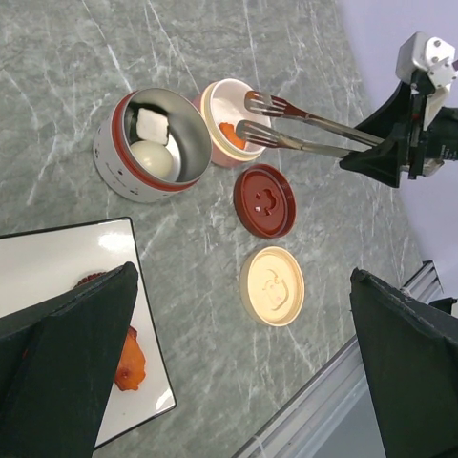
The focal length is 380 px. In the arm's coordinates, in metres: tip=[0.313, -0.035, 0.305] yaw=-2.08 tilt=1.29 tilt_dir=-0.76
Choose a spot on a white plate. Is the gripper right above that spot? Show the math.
White plate: at (7, 274)
Spot straight below the gripper: (53, 316)
Offset right in the image ≈ -0.048 m
Offset up in the image ≈ 0.034 m
Image right, in the arm's axes = (cos(yaw), sin(yaw)) = (cos(-2.08), sin(-2.08)) = (-0.487, -0.873)
Image up, in the arm's axes = (-sin(yaw), cos(yaw)) = (0.873, -0.487)
Move = offset right × image right + offset up × image up = -0.048 × (-0.487, -0.873) + 0.034 × (0.873, -0.487) = (0.053, 0.025) m
Target = tip + move = (0.313, -0.035) + (0.053, 0.025) = (0.366, -0.010) m
Distance to move = √(0.053² + 0.025²) = 0.059 m
Lined up (within 0.02 m)? 0.059 ≥ 0.02, so no
